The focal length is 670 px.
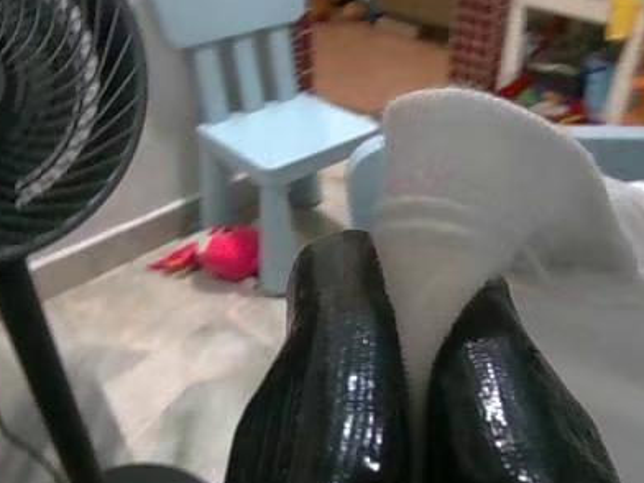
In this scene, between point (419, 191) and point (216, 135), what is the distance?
132.2 cm

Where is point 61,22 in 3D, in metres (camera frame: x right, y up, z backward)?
(-0.177, 0.149, -0.456)

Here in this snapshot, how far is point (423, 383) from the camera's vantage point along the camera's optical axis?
65 mm

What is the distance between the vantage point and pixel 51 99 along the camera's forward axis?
47.2 centimetres

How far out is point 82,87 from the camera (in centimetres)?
47.5

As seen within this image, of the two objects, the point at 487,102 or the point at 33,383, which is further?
the point at 33,383

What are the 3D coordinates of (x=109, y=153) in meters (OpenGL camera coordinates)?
(-0.155, 0.064, -0.492)

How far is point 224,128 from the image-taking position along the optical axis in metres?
1.377

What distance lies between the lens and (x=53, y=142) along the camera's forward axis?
1.569ft

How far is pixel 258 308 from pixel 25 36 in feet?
3.064

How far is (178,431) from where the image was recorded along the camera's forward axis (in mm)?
1090

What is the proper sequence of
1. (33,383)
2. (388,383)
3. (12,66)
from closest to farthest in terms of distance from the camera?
(388,383) → (12,66) → (33,383)

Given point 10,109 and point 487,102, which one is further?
point 10,109

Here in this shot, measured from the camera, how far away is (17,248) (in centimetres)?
46.8

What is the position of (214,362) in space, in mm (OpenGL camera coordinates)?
(-195, -219, -1223)

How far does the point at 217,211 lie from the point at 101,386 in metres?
0.461

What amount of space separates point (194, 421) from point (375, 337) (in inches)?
43.55

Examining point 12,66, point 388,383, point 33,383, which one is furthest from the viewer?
point 33,383

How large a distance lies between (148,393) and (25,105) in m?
0.784

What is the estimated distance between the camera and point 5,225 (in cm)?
46.6

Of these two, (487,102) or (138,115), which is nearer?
(487,102)

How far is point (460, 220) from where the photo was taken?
0.237 feet

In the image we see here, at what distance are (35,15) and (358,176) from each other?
248 mm
